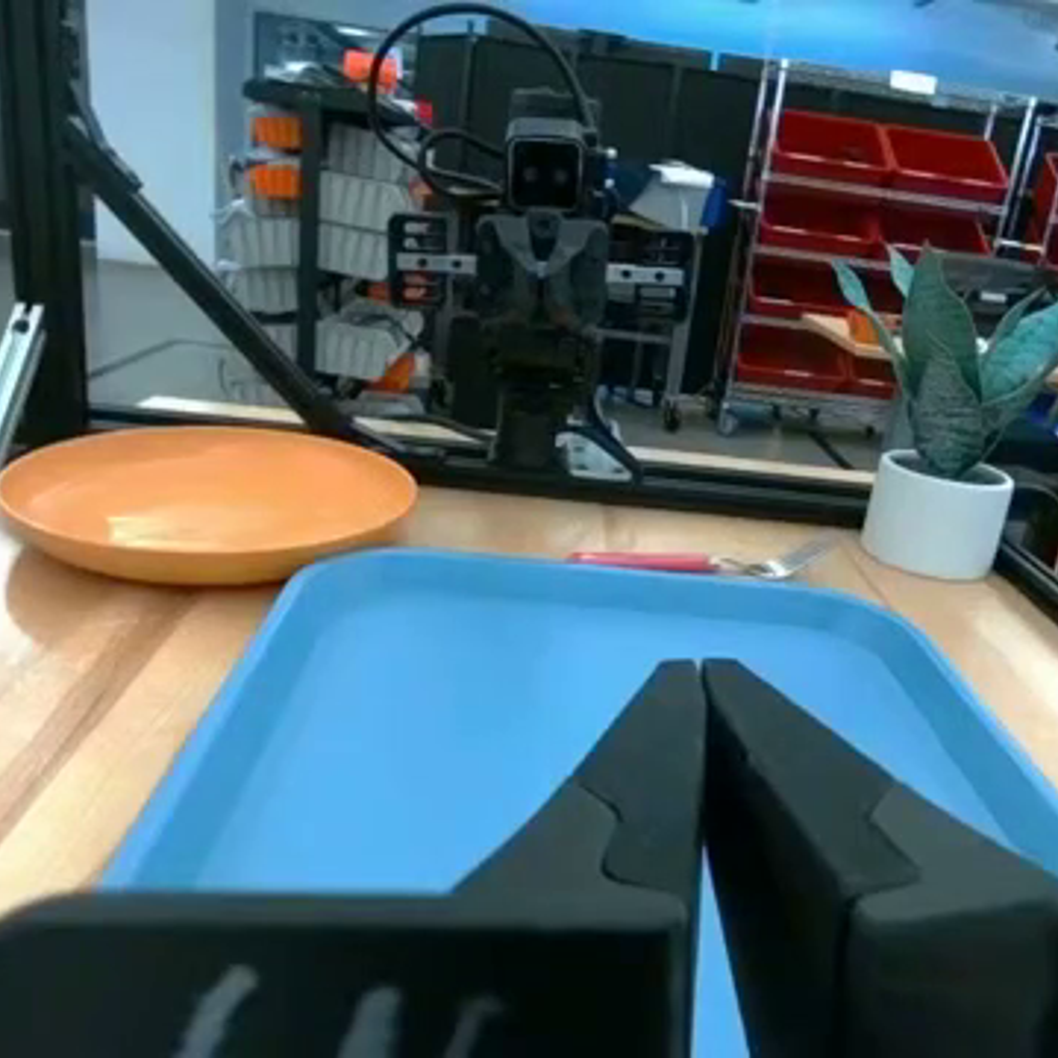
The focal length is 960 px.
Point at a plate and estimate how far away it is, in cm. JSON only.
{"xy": [168, 504], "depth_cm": 61.5}
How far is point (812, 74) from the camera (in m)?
3.590
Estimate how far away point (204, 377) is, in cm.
323.1
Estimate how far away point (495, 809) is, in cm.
36.5
